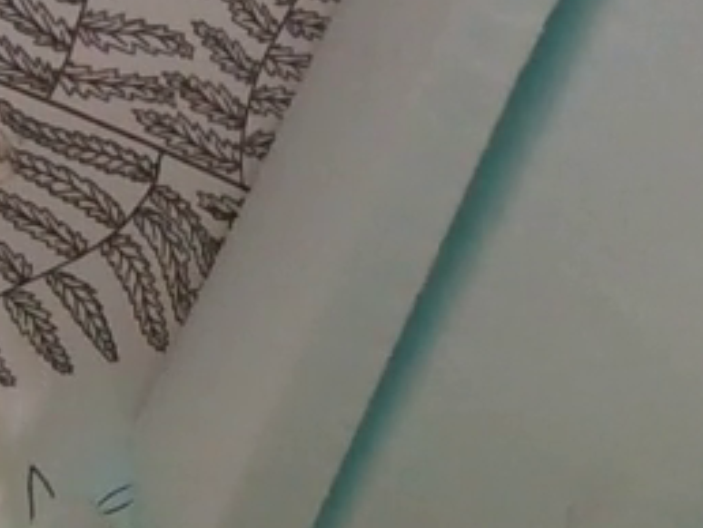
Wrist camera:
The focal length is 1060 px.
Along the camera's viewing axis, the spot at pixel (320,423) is 8.2 cm out.
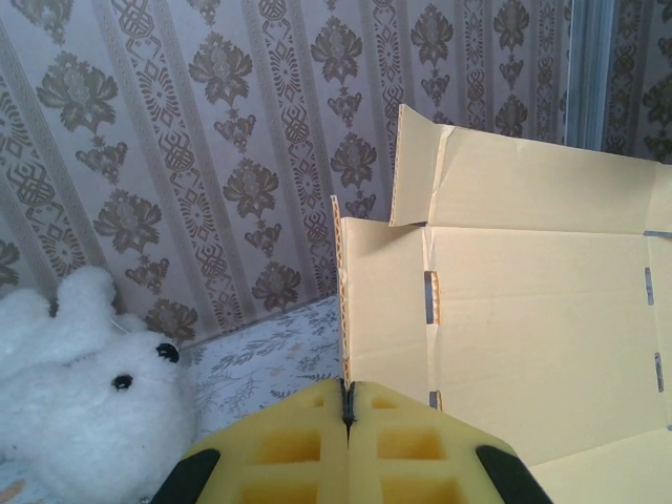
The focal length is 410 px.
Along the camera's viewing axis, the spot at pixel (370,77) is 51.9 cm out.
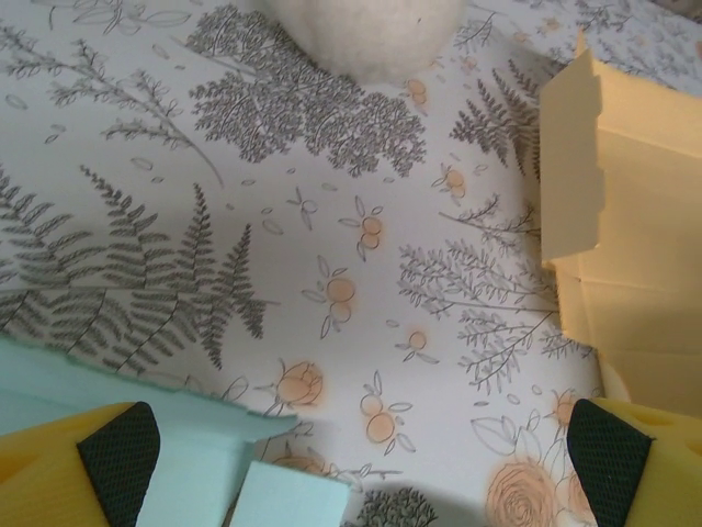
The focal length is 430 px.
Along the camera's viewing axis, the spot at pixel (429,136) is 24.0 cm out.
